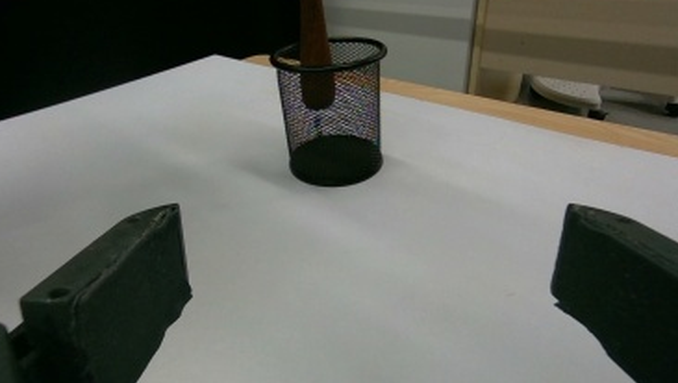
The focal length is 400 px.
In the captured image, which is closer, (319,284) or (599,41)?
(319,284)

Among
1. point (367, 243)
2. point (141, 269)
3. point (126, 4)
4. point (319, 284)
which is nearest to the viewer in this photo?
point (141, 269)

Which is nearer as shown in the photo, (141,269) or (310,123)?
(141,269)

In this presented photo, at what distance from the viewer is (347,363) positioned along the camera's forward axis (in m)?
0.197

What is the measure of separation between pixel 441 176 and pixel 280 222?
5.43 inches

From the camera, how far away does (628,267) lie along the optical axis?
7.5cm

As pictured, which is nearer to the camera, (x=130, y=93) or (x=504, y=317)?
(x=504, y=317)

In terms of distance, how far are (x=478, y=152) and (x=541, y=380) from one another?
21.8cm

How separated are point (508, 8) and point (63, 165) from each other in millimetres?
1368

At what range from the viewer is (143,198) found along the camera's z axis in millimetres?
330

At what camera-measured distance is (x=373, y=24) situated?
5.354ft

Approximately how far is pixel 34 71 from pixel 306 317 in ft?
3.320

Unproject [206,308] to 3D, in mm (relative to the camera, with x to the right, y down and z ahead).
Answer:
(-76, 67, 230)

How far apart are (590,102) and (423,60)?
0.756m

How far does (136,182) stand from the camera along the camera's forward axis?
35.3cm

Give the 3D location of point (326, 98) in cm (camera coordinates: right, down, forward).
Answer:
(-0.9, -6.7, 29.1)

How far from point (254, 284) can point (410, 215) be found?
12.0 centimetres

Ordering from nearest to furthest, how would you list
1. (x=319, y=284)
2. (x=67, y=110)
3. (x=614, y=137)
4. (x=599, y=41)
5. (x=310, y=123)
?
(x=319, y=284) < (x=310, y=123) < (x=614, y=137) < (x=67, y=110) < (x=599, y=41)

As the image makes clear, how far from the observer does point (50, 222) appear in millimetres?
308

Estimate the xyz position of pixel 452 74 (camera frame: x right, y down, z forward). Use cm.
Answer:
(42.6, -43.7, 151.3)

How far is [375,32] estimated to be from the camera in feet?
5.377

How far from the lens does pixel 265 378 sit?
0.192m

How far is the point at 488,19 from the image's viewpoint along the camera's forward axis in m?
1.379
